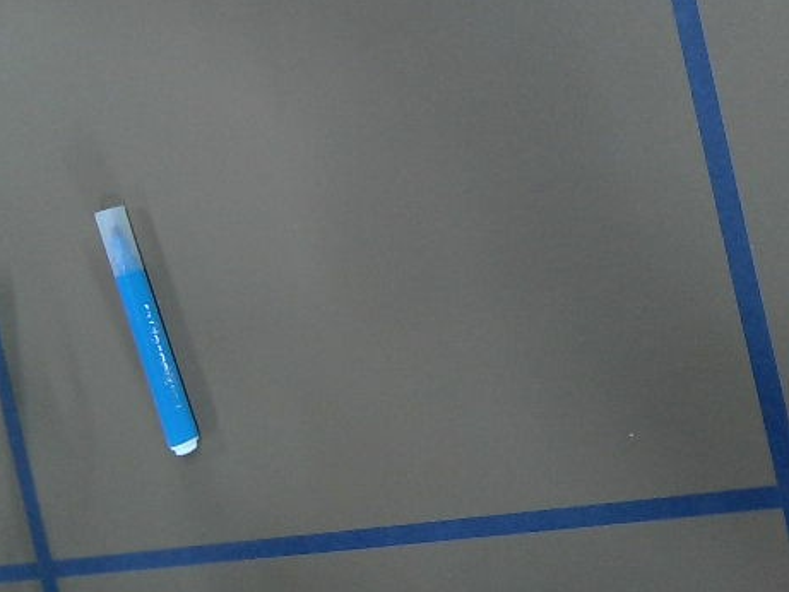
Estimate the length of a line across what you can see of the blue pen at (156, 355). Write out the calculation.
Actual size ≈ 13.2 cm
Edges: (110, 209), (187, 452)
Size in pixels = √((187 - 110)² + (452 - 209)²) = 255 px
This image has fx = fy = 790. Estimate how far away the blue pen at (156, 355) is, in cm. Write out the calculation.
Distance from the camera = focal length · actual size / size in pixels = 790 · 13.2 / 255 = 40.9 cm
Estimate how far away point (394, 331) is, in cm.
38.5
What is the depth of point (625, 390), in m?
0.356
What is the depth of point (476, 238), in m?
0.372
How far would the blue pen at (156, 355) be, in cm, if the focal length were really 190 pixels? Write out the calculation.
Distance from the camera = focal length · actual size / size in pixels = 190 · 13.2 / 255 = 9.8 cm
